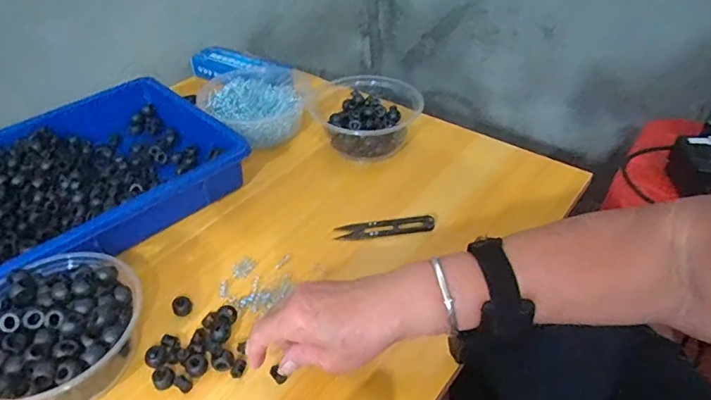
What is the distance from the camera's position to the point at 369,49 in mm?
1100

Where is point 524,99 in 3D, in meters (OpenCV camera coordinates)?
(0.334, -0.199, 1.017)

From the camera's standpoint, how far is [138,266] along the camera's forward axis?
50.3cm

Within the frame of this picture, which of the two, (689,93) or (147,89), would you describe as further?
(689,93)

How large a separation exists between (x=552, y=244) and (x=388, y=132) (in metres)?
0.28

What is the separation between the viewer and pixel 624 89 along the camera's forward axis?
0.89 meters

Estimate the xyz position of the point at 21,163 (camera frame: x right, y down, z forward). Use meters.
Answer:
(-0.367, -0.041, 0.564)

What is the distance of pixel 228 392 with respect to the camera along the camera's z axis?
15.82 inches

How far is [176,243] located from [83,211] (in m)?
0.11

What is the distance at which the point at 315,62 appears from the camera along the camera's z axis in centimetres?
108.8

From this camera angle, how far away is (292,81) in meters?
0.73

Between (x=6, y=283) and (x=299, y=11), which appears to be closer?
(x=6, y=283)

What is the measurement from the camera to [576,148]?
3.400 feet

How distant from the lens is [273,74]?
2.384 feet

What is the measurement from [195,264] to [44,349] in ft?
0.51

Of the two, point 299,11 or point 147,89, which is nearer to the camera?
point 147,89

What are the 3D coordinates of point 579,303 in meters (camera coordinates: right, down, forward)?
(0.149, 0.069, 0.343)

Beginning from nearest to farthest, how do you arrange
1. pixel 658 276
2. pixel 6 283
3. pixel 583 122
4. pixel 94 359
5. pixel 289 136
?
pixel 658 276 < pixel 94 359 < pixel 6 283 < pixel 289 136 < pixel 583 122

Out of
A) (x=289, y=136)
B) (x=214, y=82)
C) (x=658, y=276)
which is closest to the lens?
(x=658, y=276)

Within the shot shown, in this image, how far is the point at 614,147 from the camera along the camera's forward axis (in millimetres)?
999

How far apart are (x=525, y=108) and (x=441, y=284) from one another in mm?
779

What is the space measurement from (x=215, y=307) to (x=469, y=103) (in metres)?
0.79

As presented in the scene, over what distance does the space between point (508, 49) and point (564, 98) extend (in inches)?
5.53
